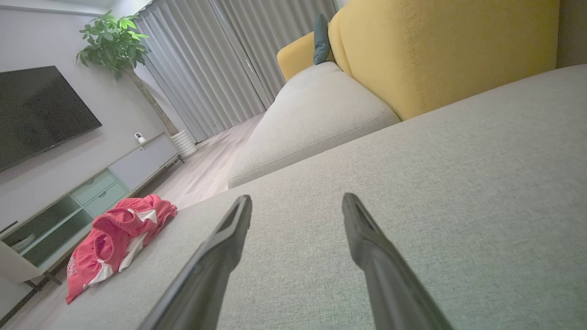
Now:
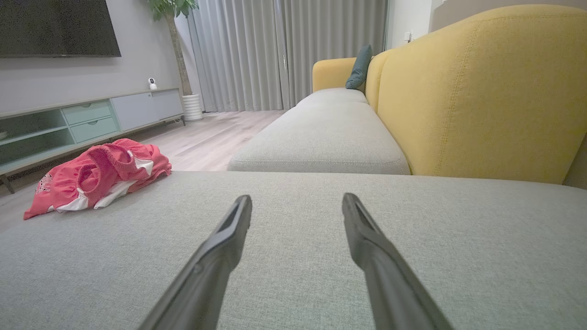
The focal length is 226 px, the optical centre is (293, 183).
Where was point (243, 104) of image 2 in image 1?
[228, 121]
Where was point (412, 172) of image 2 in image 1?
[400, 119]
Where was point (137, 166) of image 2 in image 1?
[142, 219]
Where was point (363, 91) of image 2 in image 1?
[333, 60]
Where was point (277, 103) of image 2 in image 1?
[259, 106]
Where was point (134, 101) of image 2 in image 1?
[130, 160]
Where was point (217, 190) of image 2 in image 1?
[218, 212]
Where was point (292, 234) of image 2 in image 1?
[291, 227]
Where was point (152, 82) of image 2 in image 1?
[139, 136]
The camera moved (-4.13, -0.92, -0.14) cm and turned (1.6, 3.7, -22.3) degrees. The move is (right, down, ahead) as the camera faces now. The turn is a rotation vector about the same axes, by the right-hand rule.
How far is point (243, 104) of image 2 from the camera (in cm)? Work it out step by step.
Same point in image 1: (228, 121)
Lens distortion: small
With the camera's turn undone = (228, 121) rotated by (-1.6, -3.7, 22.3) degrees = (241, 104)
Shift in x = 241 - 243 = -2 px, too small to triangulate
Depth: about 397.9 cm
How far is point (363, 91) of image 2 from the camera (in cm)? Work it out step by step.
Same point in image 1: (333, 60)
Lens distortion: small
With the camera's turn undone = (333, 60) rotated by (-1.6, -3.7, 22.3) degrees = (359, 90)
Shift in x = 359 - 363 = -4 px, too small to triangulate
Depth: about 230.8 cm
